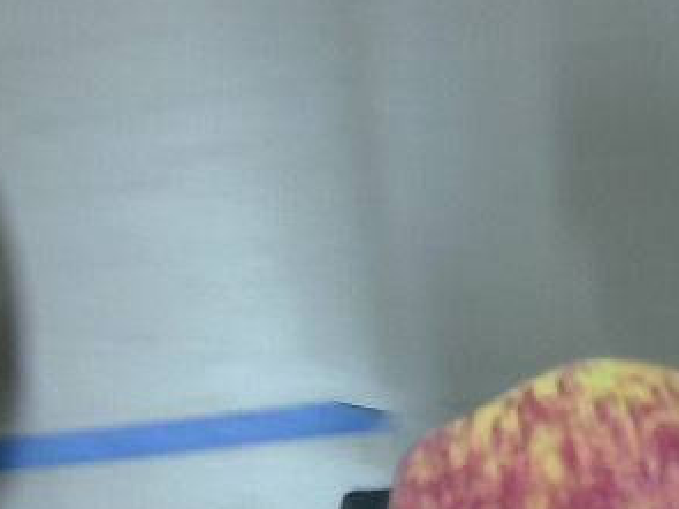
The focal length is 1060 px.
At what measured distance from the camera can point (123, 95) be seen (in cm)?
27.1

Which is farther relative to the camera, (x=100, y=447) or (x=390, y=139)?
(x=100, y=447)

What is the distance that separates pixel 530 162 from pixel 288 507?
110mm

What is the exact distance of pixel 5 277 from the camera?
0.286m

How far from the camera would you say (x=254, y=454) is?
28.3cm

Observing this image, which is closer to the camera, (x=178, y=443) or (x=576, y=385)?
(x=576, y=385)

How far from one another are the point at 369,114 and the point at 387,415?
7.7 cm

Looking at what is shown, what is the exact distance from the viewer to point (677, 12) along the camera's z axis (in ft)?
0.795

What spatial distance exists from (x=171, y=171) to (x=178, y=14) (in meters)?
0.039

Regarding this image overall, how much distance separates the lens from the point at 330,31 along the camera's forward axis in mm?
259

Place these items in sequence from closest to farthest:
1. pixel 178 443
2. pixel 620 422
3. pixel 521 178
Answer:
pixel 620 422
pixel 521 178
pixel 178 443

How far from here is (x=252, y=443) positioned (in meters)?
0.282

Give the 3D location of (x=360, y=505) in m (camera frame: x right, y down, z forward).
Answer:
(0.003, 0.036, 0.154)

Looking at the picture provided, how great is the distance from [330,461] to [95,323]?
0.229 feet

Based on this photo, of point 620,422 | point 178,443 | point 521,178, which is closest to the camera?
point 620,422

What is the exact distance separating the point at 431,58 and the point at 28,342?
0.127m

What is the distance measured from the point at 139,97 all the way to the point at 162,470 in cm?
9.7

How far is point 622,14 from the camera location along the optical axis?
24.5 centimetres

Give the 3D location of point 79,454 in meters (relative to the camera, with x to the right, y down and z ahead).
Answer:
(-0.067, 0.052, 0.291)

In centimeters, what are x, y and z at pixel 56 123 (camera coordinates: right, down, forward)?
(-7.0, -3.3, 27.6)

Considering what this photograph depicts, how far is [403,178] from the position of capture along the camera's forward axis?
26.2 cm

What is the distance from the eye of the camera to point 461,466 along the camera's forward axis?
12.6 centimetres

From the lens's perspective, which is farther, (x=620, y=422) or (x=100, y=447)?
(x=100, y=447)
